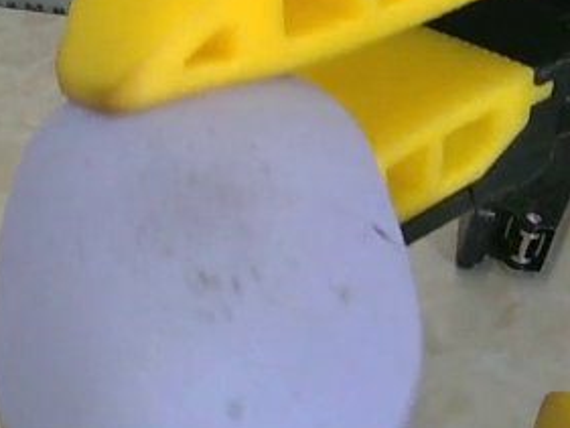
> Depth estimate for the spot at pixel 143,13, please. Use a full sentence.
The photo places the spot at pixel 143,13 at a depth of 0.087 metres.
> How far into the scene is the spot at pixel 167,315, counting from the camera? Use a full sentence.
Measured from the camera, the spot at pixel 167,315 is 0.069 metres away.
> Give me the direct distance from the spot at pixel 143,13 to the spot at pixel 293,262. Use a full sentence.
The spot at pixel 143,13 and the spot at pixel 293,262 sit about 0.034 metres from each other.
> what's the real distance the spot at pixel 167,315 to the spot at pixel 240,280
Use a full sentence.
The distance of the spot at pixel 167,315 from the spot at pixel 240,280 is about 0.007 metres.
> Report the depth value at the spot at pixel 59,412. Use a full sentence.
The camera sees the spot at pixel 59,412 at a depth of 0.066 metres.
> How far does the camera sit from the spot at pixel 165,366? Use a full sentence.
In camera coordinates, the spot at pixel 165,366 has a depth of 0.067 metres.
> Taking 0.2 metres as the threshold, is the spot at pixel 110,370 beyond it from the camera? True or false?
false
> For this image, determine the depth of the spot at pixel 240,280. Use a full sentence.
In camera coordinates, the spot at pixel 240,280 has a depth of 0.072 metres.
